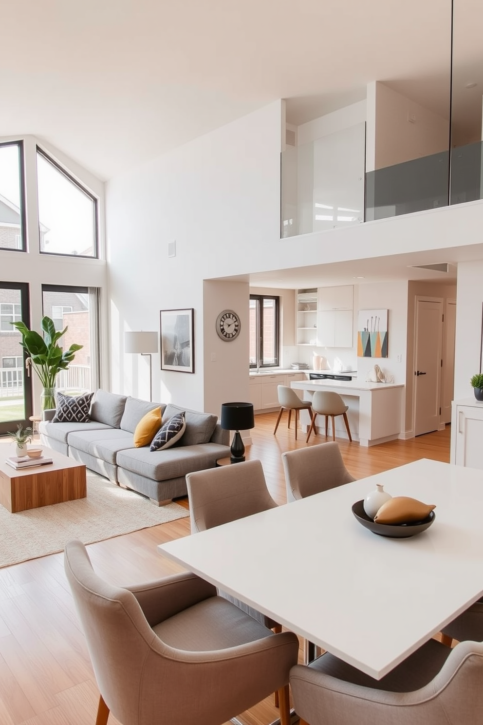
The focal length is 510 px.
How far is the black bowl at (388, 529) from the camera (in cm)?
198.7
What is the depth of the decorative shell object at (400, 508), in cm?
200.0
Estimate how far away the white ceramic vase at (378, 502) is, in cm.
210.7
